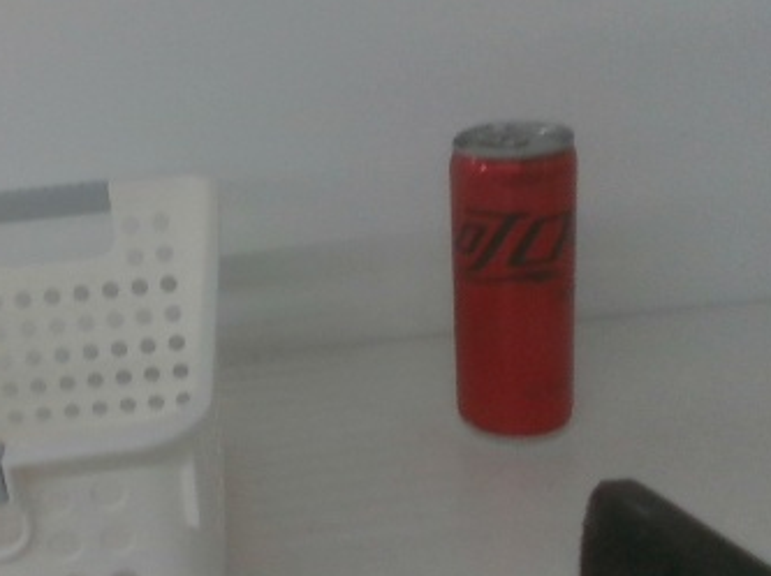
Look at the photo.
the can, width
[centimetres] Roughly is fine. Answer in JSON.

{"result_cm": 5}

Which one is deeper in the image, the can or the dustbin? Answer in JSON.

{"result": "dustbin"}

